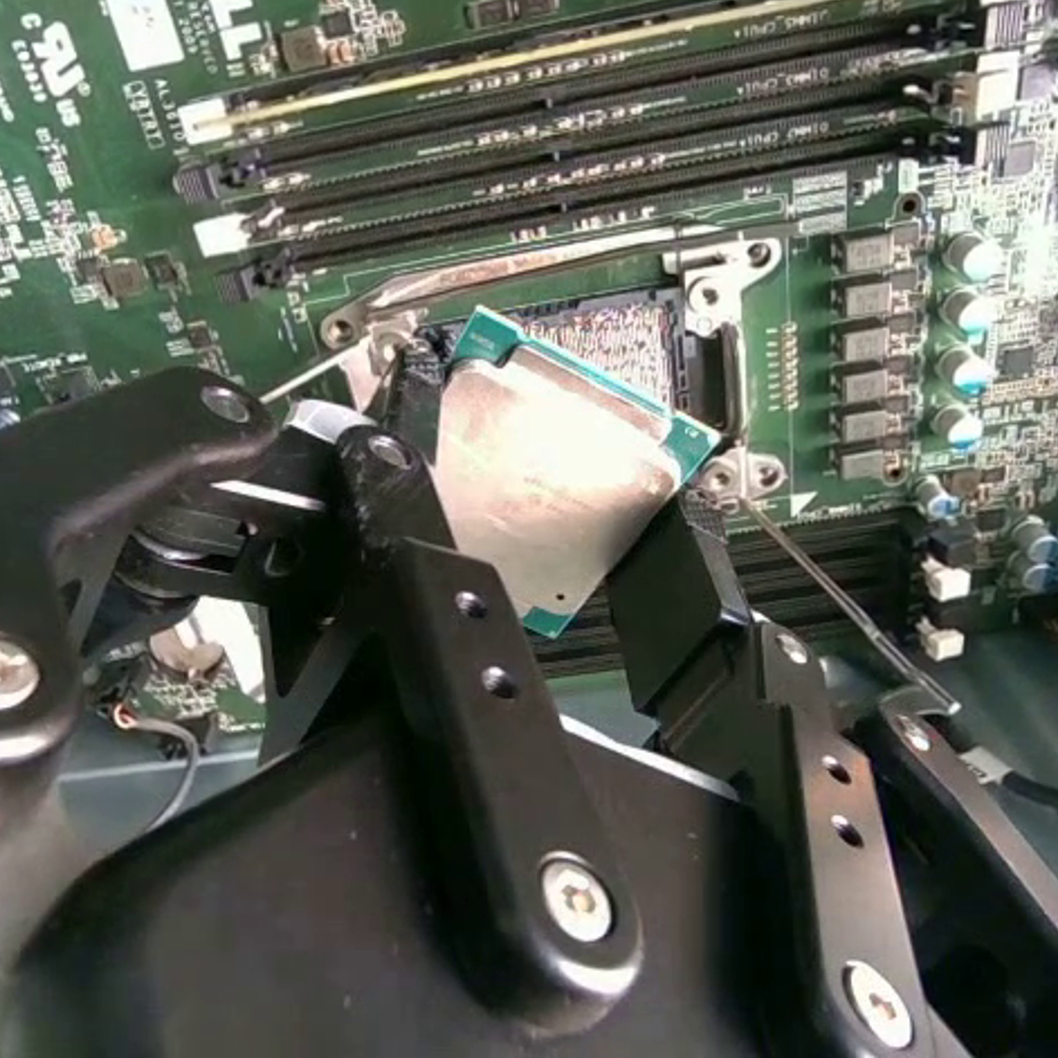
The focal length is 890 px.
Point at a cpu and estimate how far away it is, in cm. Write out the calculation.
Pixel: (544, 461)
Endpoints: (437, 429), (636, 537)
Apparent size = √((636 − 437)² + (537 − 429)²) = 226 px
Physical size ≈ 3.8 cm
Depth = focal length × physical size / apparent size = 890 × 3.8 / 226 = 15.0 cm
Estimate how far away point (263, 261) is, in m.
0.183
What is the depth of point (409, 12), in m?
0.169
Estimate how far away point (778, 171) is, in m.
0.183
